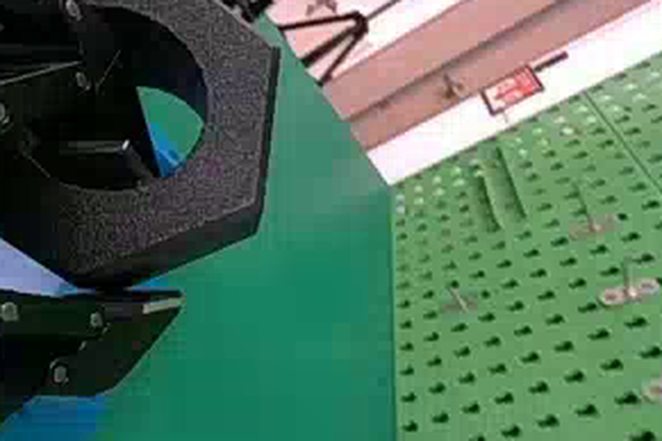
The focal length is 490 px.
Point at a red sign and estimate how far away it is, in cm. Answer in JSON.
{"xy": [512, 89], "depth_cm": 146.6}
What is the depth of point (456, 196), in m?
1.07
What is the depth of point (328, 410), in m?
0.61
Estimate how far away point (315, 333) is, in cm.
65.8
